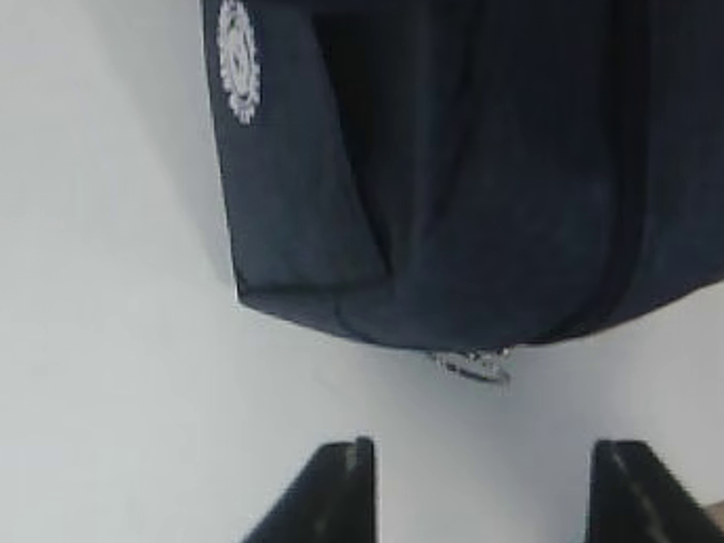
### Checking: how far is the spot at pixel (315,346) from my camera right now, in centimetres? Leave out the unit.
37.7

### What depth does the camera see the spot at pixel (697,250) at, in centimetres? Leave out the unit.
22.1

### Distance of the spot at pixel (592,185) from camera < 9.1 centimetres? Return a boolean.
False

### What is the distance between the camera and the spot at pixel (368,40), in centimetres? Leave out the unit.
23.1

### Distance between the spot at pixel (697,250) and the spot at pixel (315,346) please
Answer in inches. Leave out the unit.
7.2

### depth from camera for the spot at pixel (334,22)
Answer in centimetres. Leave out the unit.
25.0

